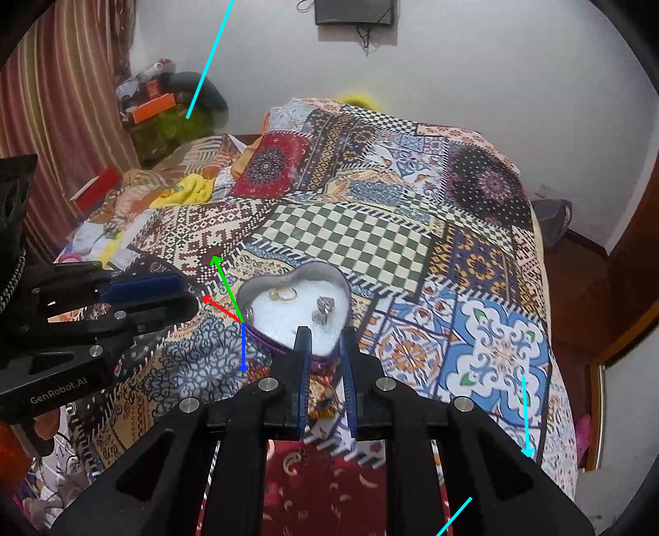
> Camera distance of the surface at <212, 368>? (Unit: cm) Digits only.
19.0
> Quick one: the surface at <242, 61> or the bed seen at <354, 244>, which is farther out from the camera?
surface at <242, 61>
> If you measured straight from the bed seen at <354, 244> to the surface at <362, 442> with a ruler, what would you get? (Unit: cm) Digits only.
21.5
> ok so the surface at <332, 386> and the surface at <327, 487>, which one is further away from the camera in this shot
surface at <332, 386>
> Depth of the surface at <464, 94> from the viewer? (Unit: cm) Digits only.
91.9
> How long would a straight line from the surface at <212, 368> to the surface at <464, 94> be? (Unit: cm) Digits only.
148.9
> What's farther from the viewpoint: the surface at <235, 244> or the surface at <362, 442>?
surface at <235, 244>
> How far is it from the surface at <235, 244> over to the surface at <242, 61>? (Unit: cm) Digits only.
155.8
